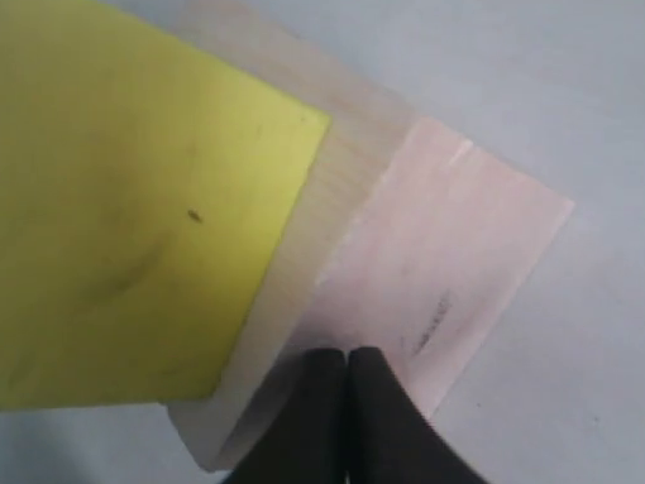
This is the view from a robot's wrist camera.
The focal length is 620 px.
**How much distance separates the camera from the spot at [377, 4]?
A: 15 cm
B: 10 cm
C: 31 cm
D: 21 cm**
D

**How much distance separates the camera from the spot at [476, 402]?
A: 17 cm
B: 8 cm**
A

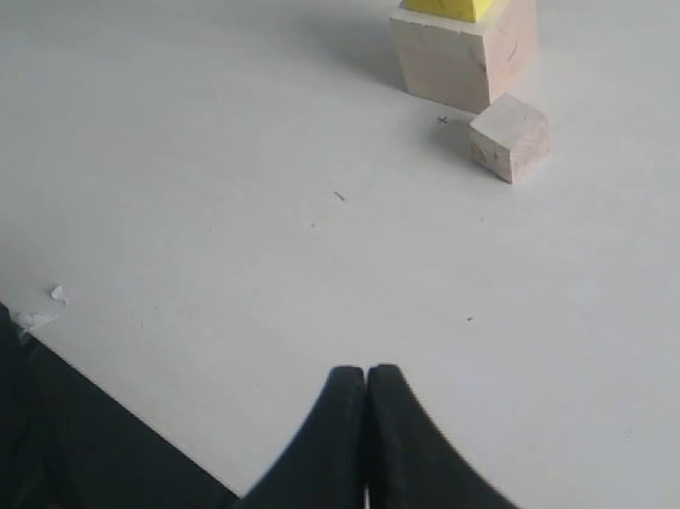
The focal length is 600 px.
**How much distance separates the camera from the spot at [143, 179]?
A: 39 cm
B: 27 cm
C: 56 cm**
C

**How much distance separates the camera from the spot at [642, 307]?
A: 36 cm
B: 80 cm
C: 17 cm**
A

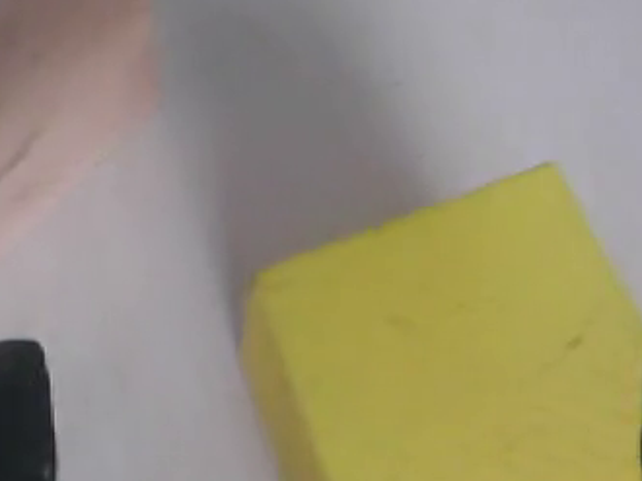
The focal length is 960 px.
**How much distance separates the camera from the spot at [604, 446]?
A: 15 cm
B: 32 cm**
A

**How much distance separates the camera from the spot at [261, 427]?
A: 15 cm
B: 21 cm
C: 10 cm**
B

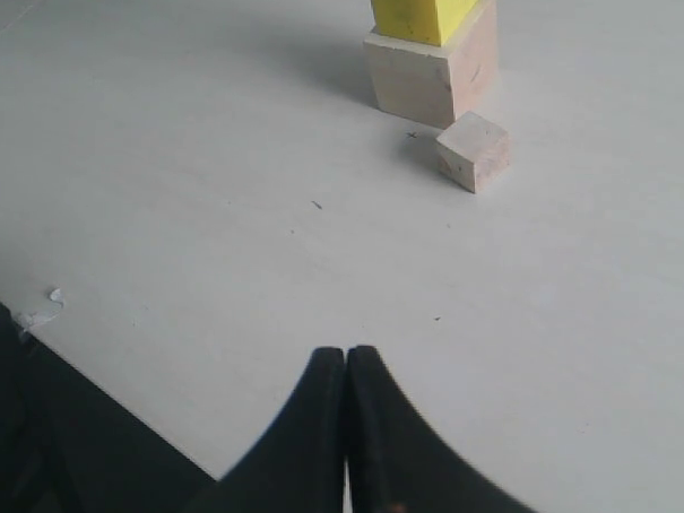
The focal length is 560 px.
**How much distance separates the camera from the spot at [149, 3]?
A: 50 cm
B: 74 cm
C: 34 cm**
B

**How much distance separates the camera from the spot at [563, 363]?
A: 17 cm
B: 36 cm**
B

